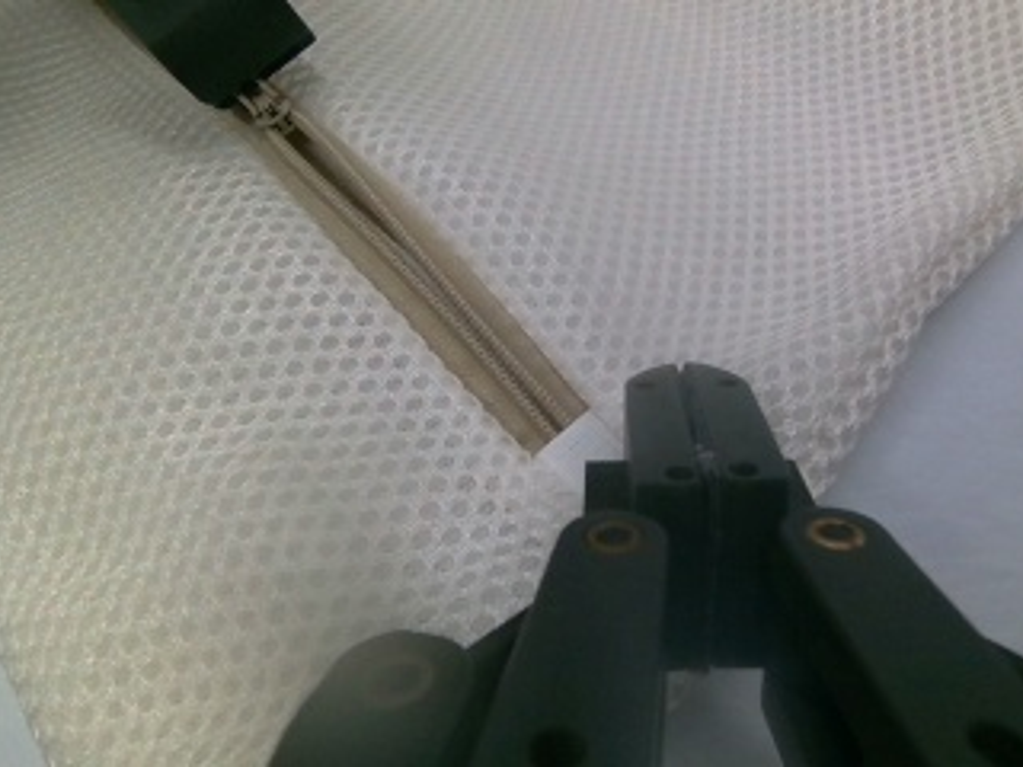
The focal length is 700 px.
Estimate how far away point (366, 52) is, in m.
0.149
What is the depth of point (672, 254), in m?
0.118
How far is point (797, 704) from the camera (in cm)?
6.6
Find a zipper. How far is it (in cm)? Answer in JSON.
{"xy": [420, 276], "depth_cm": 10.8}
